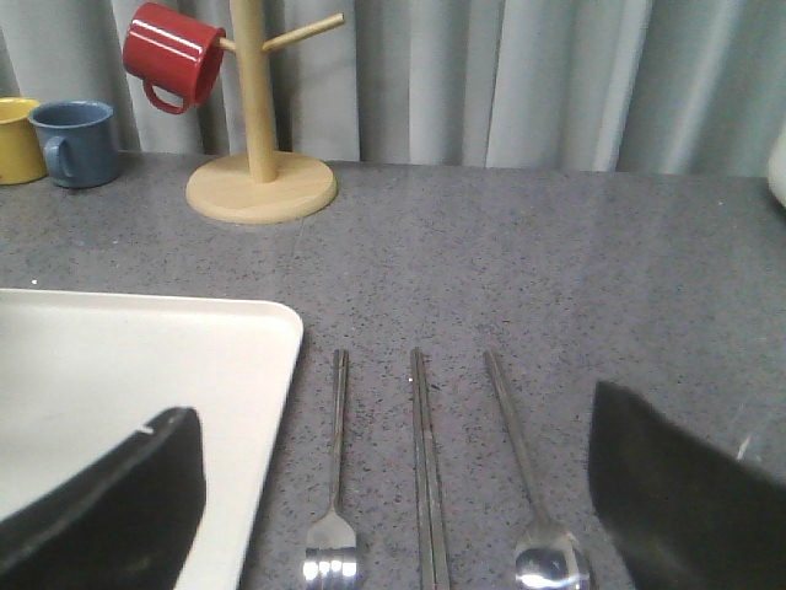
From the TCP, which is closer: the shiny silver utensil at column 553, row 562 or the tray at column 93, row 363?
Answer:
The shiny silver utensil.
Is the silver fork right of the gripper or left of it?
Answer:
Left.
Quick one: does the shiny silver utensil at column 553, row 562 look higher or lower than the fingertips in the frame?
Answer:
Lower.
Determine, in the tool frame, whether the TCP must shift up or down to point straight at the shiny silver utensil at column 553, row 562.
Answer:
Down.
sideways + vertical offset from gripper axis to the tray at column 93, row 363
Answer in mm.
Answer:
196 mm left; 118 mm down.
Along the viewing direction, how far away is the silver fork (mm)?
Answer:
298 mm.
